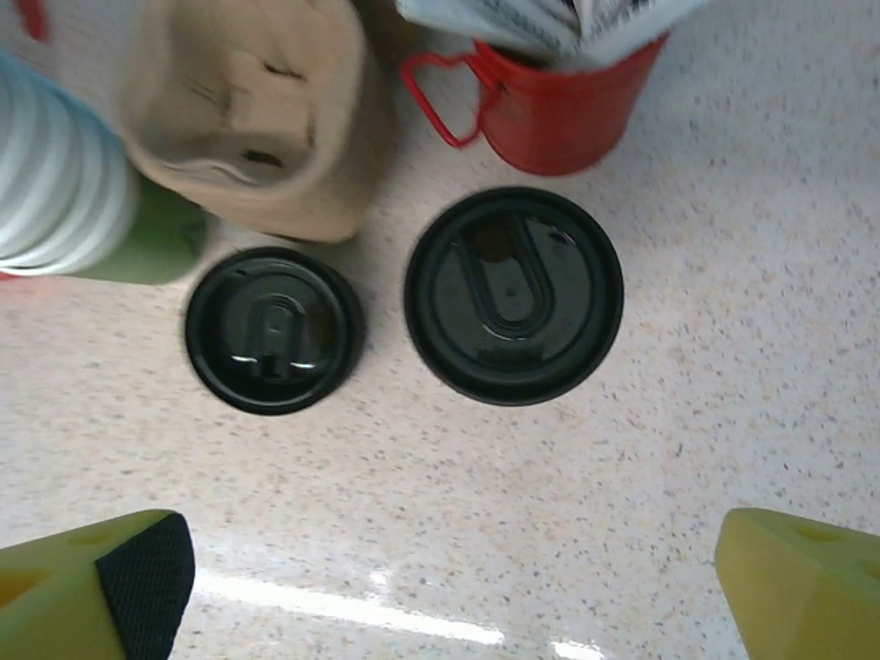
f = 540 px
To make the brown cardboard carrier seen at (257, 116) bump the black lid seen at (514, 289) by a sideways shove, should the shove go rightward or leftward, as the camera sees it? Format: JSON
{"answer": "rightward"}
To separate the brown cardboard carrier from the black lid by inserting the gripper between them, on which side of the black lid does it enter in the image, right or left? Format: JSON
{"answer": "left"}
